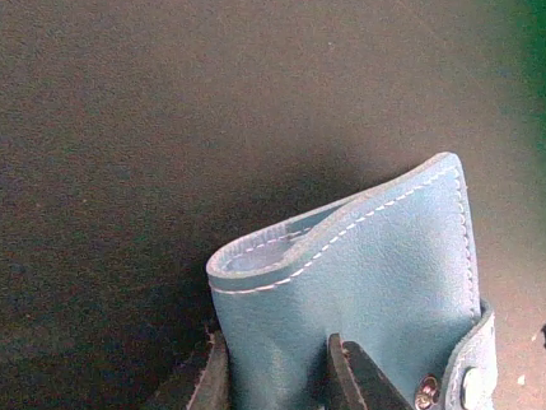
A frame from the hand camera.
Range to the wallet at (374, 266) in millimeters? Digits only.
97

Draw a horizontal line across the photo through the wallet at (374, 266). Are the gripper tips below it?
yes

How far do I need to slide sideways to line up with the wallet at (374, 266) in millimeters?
right by 19

